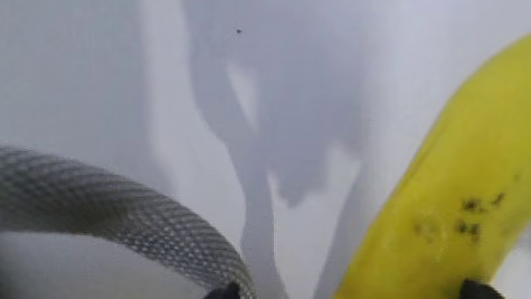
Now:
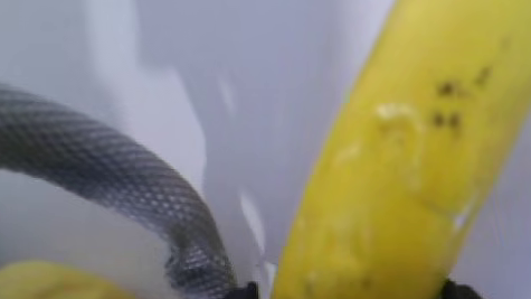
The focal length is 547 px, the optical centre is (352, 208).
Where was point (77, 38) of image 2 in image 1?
[142, 121]
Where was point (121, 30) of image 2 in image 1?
[181, 117]
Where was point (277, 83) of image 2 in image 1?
[313, 168]
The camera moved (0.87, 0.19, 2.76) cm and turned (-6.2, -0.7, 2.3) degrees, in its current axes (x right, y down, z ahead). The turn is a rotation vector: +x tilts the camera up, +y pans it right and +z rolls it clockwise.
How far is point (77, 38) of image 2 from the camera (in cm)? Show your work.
Match in image 1: (142, 121)
Lens distortion: small
Without the rotation = (142, 121) rotated by (6.2, 0.7, -2.3) degrees = (140, 68)
Shift in x = 140 - 77 = 63 px
Pixels from centre = 140 - 352 = -212 px
Depth = (focal length * move right - pixels from centre * move ahead) / shift = (547 * 0.87 - (-212) * 2.76) / 63 = (475.89 - (-585.12)) / 63 = 1061.01 / 63 = 16.8 cm
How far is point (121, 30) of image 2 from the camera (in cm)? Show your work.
Match in image 1: (181, 117)
Lens distortion: small
Without the rotation = (181, 117) rotated by (6.2, 0.7, -2.3) degrees = (180, 62)
Shift in x = 180 - 121 = 59 px
Pixels from centre = 180 - 352 = -172 px
Depth = (focal length * move right - pixels from centre * move ahead) / shift = (547 * 0.87 - (-172) * 2.76) / 59 = (475.89 - (-474.72)) / 59 = 950.61 / 59 = 16.1 cm
